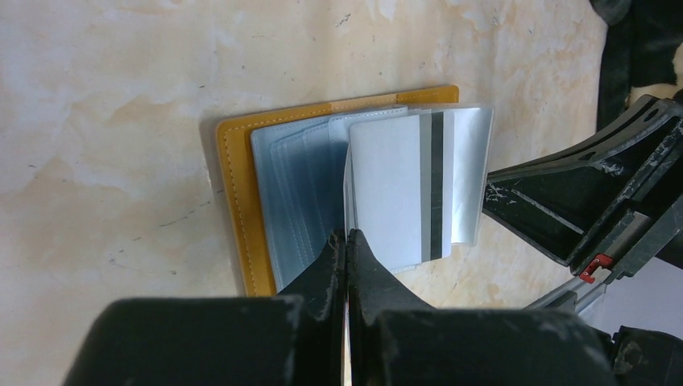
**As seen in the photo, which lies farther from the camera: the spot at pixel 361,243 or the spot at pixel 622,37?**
spot at pixel 622,37

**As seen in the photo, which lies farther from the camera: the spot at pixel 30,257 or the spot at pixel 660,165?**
spot at pixel 660,165

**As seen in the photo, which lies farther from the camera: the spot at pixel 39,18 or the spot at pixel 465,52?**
spot at pixel 465,52

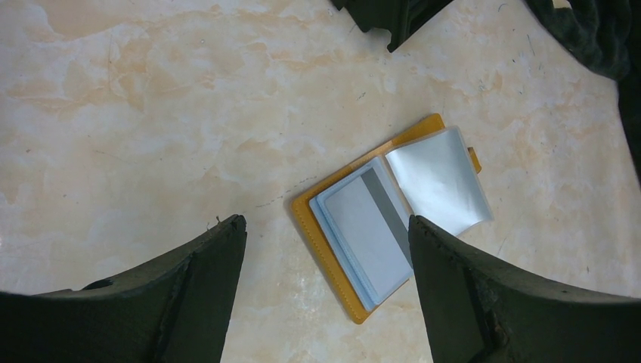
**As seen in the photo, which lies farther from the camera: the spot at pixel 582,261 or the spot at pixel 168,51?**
spot at pixel 582,261

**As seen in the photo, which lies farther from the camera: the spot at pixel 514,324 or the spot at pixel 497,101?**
spot at pixel 497,101

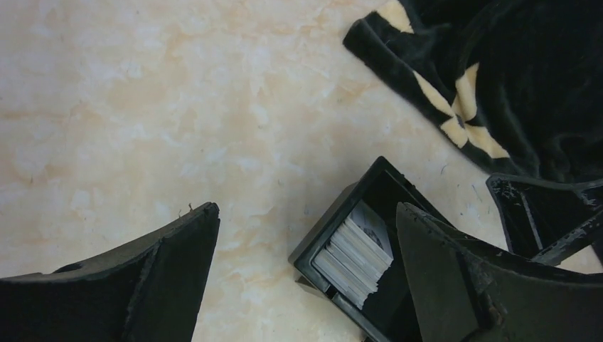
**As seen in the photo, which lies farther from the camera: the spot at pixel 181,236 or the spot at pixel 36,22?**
spot at pixel 36,22

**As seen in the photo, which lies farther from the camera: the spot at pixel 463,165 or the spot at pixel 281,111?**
spot at pixel 463,165

